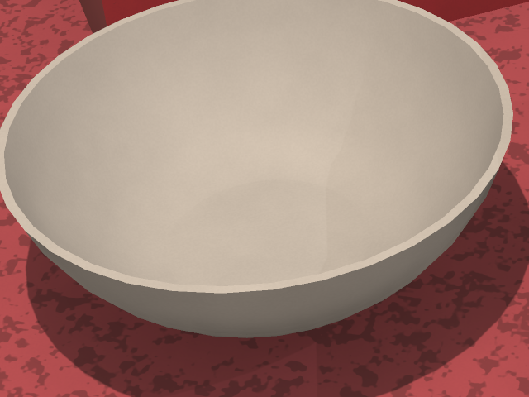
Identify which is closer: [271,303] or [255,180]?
[271,303]

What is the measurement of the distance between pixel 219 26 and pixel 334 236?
0.09 metres

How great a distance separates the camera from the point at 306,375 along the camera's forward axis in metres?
0.52

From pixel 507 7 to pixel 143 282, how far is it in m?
0.26

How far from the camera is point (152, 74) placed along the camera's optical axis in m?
0.60

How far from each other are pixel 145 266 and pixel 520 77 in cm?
17.0

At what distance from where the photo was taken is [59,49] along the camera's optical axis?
0.69m

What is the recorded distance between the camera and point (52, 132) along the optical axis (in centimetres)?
57.1

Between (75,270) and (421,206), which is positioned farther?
(421,206)

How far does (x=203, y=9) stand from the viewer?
0.60 m

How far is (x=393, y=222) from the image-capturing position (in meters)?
0.57

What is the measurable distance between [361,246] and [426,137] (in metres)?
0.04

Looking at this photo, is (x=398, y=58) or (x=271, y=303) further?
(x=398, y=58)

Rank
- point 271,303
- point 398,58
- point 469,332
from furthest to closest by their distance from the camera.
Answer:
point 398,58 → point 469,332 → point 271,303

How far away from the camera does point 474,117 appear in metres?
0.55

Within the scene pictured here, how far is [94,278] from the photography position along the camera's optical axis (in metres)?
0.49

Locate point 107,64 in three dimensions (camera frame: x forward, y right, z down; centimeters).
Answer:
(59.1, -5.5, -4.7)

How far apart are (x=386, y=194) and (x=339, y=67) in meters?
0.05

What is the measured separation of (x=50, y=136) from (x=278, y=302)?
0.421 feet

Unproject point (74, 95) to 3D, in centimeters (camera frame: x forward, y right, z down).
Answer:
(58.2, -6.6, -3.6)

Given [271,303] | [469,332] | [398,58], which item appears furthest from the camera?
[398,58]

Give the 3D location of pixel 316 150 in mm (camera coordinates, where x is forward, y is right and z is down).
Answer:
(600, 19, -17)

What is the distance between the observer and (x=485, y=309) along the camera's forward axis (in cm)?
53.8
